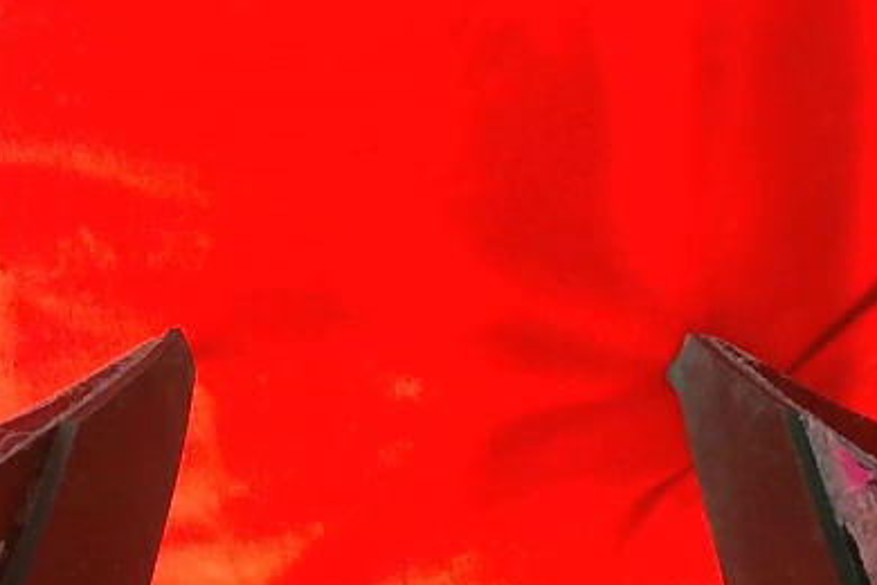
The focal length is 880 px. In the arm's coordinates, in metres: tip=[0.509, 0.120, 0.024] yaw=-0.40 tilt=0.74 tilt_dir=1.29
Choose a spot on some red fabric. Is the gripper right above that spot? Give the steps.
Red fabric: pixel (446, 52)
Spot straight below the gripper: (436, 354)
Offset right in the picture: about 0.002 m
Offset up in the picture: about 0.051 m
Picture right, in the arm's axes = (cos(yaw), sin(yaw)) = (cos(-0.40), sin(-0.40)) = (0.921, -0.389)
Picture up, in the arm's axes = (-sin(yaw), cos(yaw)) = (0.389, 0.921)
Move = offset right * picture right + offset up * picture up = 0.002 * (0.921, -0.389) + 0.051 * (0.389, 0.921) = (0.022, 0.046) m
Target = tip + move = (0.509, 0.120) + (0.022, 0.046) = (0.531, 0.166) m
Distance to move = sqrt(0.022^2 + 0.046^2) = 0.051 m
Lined up (within 0.02 m)? 0.051 >= 0.02, so no
